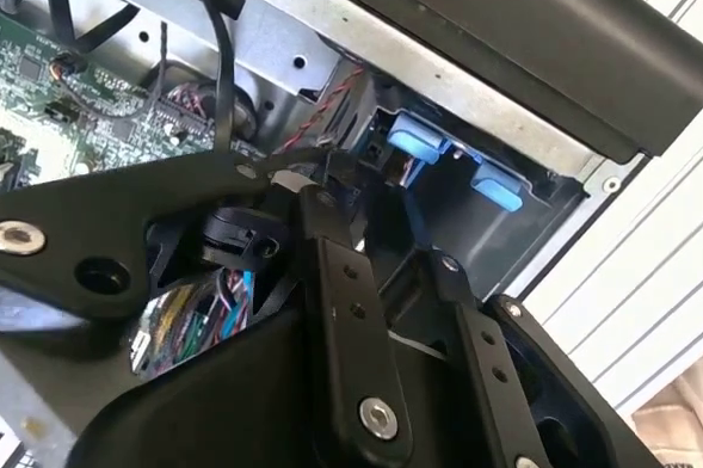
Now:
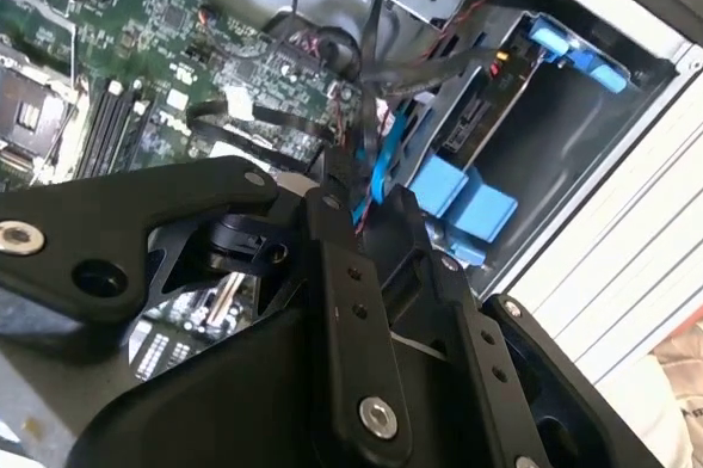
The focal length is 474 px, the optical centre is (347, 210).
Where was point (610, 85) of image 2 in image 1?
[502, 202]
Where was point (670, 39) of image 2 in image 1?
[572, 152]
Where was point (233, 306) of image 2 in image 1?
hidden
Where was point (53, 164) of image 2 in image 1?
out of view
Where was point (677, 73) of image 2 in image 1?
[587, 194]
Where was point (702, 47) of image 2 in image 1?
[617, 162]
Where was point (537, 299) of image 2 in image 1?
hidden
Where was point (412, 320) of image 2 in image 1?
on the gripper
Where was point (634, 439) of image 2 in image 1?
on the gripper
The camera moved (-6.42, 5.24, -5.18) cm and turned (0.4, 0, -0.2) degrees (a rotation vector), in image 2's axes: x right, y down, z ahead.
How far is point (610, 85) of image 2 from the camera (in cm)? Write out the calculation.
Match in image 1: (502, 202)
Lens distortion: small
Without the rotation = (502, 202) rotated by (-0.4, 0, 0.2) degrees = (502, 206)
Parallax in y = 206 - 85 = 121 px
Pixels from centre = 206 - 210 = -4 px
Depth = (focal length * move down - pixels from centre * move ahead) / parallax = (474 * 5.24 - (-4) * (-5.18)) / 121 = (2483.76 - 20.72) / 121 = 2463.04 / 121 = 20.4 cm
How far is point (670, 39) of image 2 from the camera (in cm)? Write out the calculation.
Match in image 1: (572, 152)
Lens distortion: small
Without the rotation = (572, 152) rotated by (-0.4, 0, 0.2) degrees = (572, 156)
Parallax in y = 156 - 39 = 117 px
Pixels from centre = 156 - 210 = -54 px
Depth = (focal length * move down - pixels from centre * move ahead) / parallax = (474 * 5.24 - (-54) * (-5.18)) / 117 = (2483.76 - 279.72) / 117 = 2204.04 / 117 = 18.8 cm
